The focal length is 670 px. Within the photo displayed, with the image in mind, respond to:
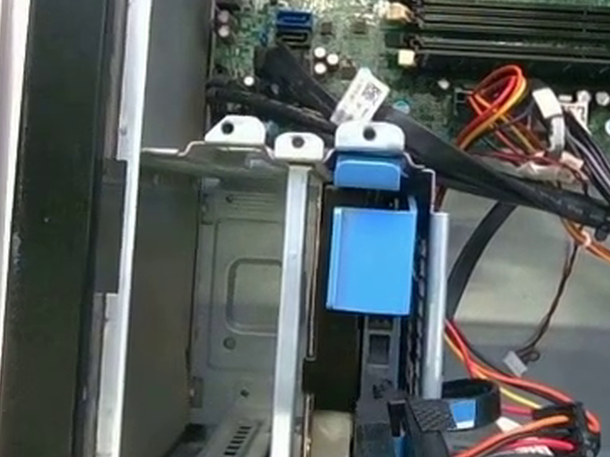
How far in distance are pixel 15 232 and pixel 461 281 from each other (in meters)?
0.181

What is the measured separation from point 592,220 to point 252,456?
166 millimetres

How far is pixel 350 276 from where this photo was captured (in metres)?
0.170

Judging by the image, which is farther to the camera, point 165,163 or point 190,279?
point 190,279

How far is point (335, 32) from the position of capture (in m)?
0.306

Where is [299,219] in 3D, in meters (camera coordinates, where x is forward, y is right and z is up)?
(0.174, -0.001, 0.003)

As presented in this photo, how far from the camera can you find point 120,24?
16.1 centimetres

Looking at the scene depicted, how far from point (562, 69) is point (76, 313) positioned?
0.221 m

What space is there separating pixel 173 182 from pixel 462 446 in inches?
6.13

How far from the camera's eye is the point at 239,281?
0.327m

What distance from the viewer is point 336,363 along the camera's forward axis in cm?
17.6

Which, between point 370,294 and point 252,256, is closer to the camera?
point 370,294

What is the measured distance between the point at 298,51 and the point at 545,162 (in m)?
0.126

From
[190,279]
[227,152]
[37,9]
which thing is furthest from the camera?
[190,279]

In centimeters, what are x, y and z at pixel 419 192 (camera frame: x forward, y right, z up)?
(17.8, 3.1, 1.0)

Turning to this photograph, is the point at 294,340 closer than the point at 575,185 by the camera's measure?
Yes

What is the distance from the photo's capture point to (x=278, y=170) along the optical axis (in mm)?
207

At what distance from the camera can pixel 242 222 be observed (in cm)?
32.6

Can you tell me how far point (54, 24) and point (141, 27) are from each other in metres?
0.020

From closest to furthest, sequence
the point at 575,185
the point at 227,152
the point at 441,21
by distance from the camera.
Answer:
the point at 227,152
the point at 575,185
the point at 441,21

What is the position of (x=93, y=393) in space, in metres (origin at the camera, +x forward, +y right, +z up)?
(0.163, -0.049, -0.038)

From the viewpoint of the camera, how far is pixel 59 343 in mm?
159

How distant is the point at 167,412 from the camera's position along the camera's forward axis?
284 millimetres
